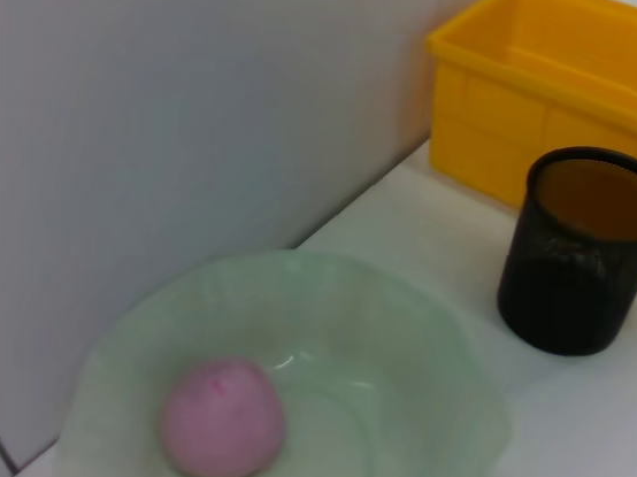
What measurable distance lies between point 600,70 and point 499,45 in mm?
81

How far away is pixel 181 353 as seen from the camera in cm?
40.0

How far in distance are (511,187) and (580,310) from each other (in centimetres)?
13.8

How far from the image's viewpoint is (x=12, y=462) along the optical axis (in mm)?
383

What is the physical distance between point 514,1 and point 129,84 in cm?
35.3

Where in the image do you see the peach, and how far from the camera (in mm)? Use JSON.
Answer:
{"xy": [221, 420], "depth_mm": 353}

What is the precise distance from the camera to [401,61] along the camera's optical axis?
515mm

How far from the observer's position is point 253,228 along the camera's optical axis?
46.0 centimetres

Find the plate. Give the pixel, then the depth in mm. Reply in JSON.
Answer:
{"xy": [405, 341], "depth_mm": 400}

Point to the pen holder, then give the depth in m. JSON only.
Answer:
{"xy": [584, 260], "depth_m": 0.384}

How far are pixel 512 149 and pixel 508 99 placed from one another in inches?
1.60

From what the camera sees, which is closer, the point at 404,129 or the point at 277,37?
the point at 277,37

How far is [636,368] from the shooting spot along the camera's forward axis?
0.43 metres

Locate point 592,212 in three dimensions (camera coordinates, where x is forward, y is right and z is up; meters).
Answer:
(0.439, 0.172, 0.017)

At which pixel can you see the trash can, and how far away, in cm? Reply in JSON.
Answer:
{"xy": [566, 110], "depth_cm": 45.3}

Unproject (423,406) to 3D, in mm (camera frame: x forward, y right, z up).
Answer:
(386, 58, -93)

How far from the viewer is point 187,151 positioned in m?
0.38

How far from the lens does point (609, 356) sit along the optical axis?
1.446 ft

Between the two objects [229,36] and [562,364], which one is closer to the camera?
[229,36]

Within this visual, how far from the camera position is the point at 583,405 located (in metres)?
0.42

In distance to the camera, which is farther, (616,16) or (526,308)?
(616,16)
